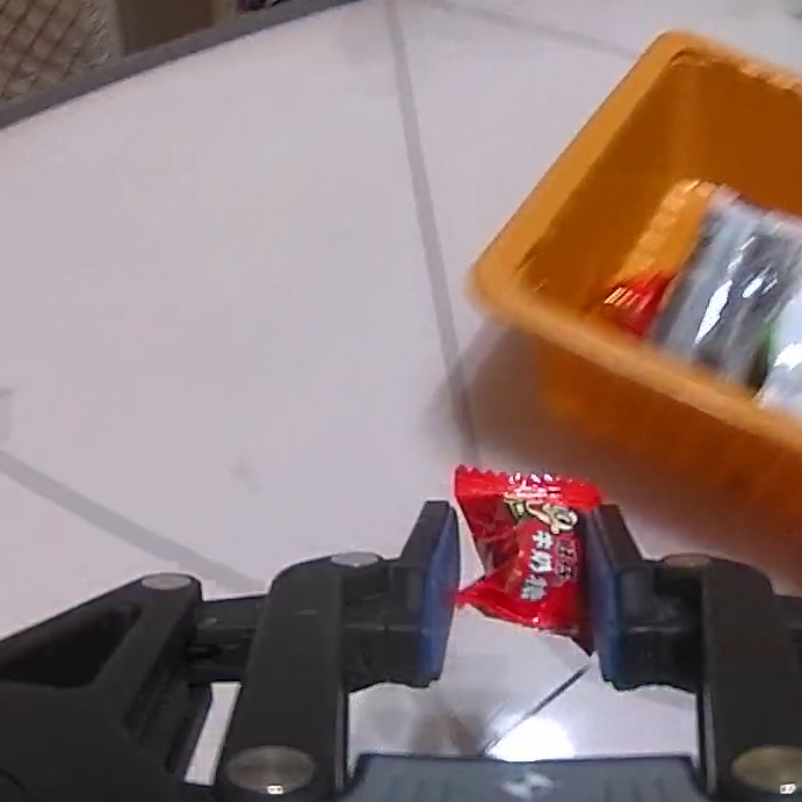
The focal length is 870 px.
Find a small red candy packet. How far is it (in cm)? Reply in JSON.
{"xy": [521, 518], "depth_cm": 15.5}
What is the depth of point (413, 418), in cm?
31.4
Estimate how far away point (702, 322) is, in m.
0.32
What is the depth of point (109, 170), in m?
0.38
